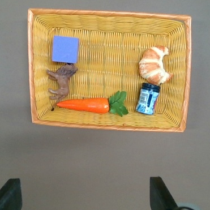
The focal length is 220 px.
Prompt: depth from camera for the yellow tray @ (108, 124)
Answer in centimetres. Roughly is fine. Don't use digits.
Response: Fifty-seven centimetres.

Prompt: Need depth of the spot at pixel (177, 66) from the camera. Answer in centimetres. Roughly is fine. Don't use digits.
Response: Fifty-seven centimetres.

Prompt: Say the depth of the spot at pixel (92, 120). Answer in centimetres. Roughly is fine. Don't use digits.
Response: Fifty-seven centimetres.

